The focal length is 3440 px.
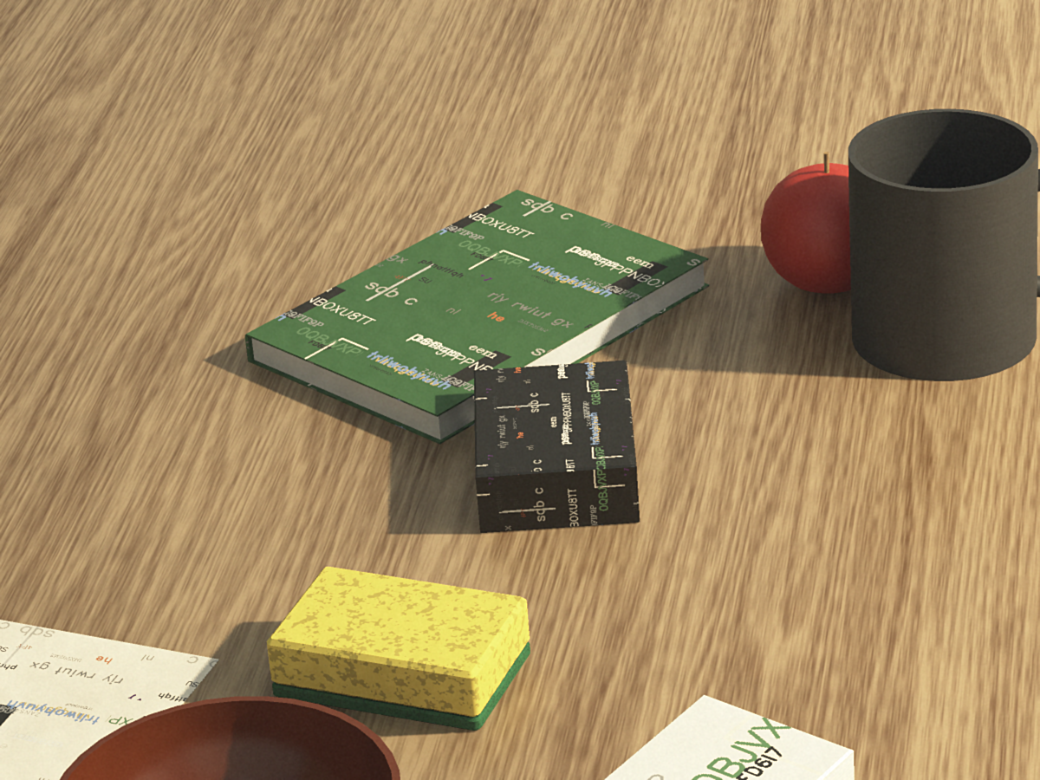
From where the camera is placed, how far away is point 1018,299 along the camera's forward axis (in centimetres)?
155.7

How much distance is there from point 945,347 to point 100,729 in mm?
434

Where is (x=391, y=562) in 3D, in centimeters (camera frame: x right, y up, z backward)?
(-5.5, -7.3, -146.1)

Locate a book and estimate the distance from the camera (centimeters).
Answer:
(475, 311), 161.9 centimeters

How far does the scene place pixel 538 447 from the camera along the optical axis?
147.9 centimetres

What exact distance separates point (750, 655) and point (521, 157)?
0.481 meters

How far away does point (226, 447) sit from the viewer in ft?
5.101

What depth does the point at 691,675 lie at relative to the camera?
4.504 feet

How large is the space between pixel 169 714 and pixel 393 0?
78.0 cm

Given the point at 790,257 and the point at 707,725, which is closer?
the point at 707,725

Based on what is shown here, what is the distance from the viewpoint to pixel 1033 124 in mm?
1789

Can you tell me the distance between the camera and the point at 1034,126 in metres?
1.786

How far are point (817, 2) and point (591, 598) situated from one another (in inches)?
24.32

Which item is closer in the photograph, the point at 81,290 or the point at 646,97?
the point at 81,290

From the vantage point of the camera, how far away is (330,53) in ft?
6.327

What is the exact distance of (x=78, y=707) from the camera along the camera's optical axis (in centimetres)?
138.2

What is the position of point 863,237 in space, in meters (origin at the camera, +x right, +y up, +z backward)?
(0.155, 0.069, -1.552)

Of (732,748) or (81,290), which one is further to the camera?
(81,290)
